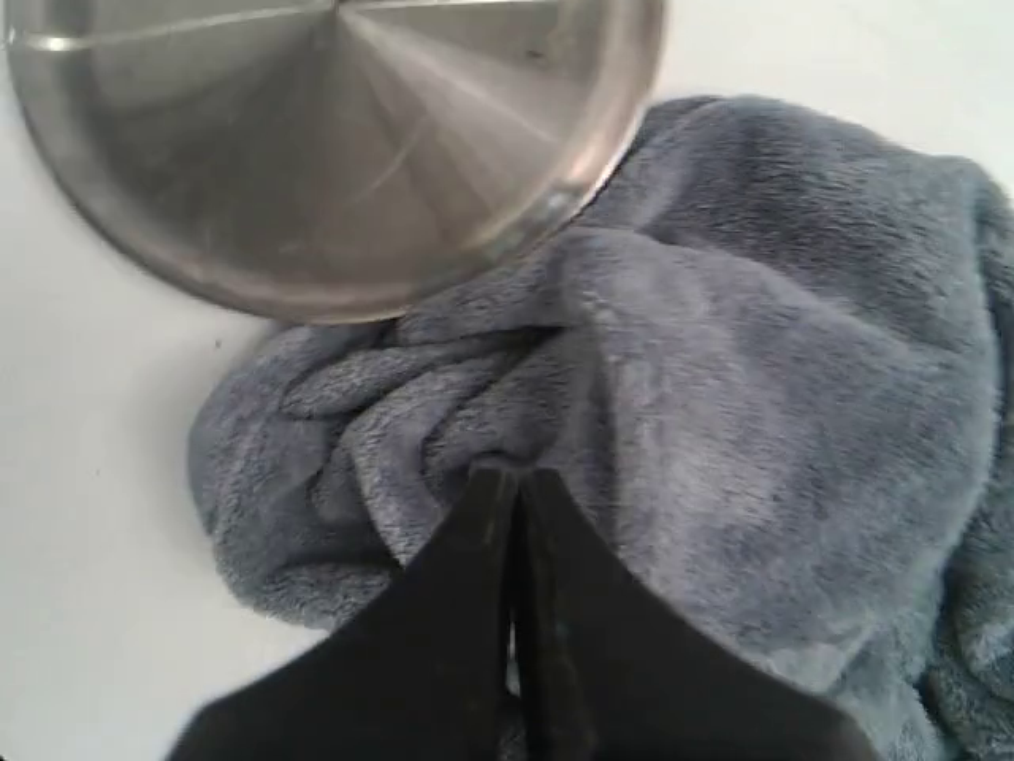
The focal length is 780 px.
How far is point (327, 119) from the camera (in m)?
0.308
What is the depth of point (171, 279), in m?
0.309
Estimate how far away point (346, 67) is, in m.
0.308
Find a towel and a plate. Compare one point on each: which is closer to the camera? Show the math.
Towel: pixel (761, 351), depth ≈ 20.5 cm
Plate: pixel (319, 143), depth ≈ 30.8 cm
Comparison: 20.5 < 30.8
Closer: towel
